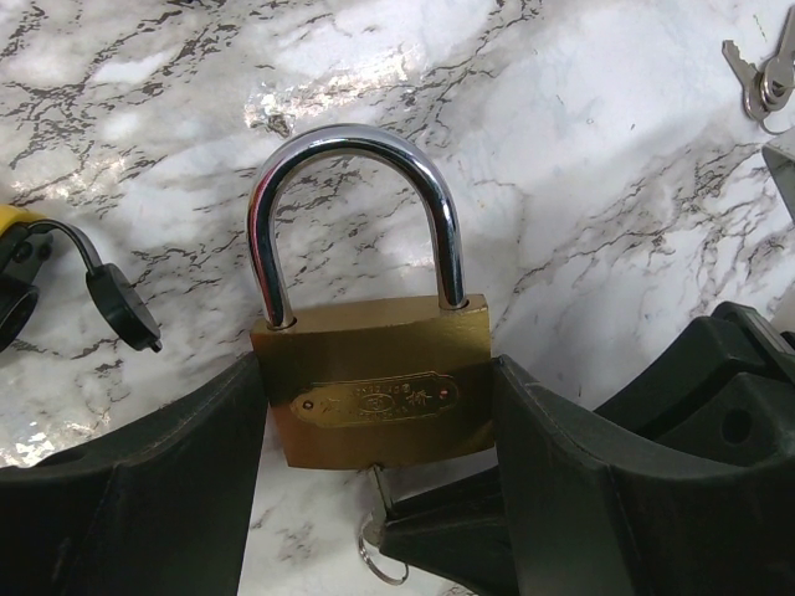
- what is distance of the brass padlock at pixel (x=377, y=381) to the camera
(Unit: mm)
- 137 mm
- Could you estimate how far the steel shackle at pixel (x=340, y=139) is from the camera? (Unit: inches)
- 4.4 in
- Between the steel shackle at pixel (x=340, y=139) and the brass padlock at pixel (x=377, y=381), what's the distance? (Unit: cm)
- 6.5 cm
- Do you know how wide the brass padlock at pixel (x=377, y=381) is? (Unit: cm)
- 5.4 cm
